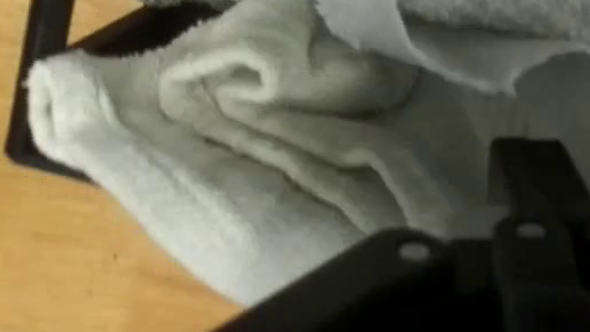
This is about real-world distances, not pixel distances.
Query: How far do you reckon the spot at (x=275, y=194) is from the spot at (x=127, y=65)? Reply in plain English.
Result: approx 1.9 inches
Query: How far do you reckon the spot at (x=132, y=186) is from the spot at (x=257, y=122)? Reply in plain English.
Result: approx 1.2 inches
Query: How far do you reckon the spot at (x=168, y=80) is from the spot at (x=142, y=61)? Reply in plain English.
Result: approx 0.4 inches
Query: Compute the depth of the spot at (x=168, y=80) in camera coordinates. Reply in plain English.
Result: Estimated at 7.7 inches.
Query: What's the camera depth reading for the spot at (x=132, y=186)? Reply in plain English.
Result: The spot at (x=132, y=186) sits about 7.3 inches away.
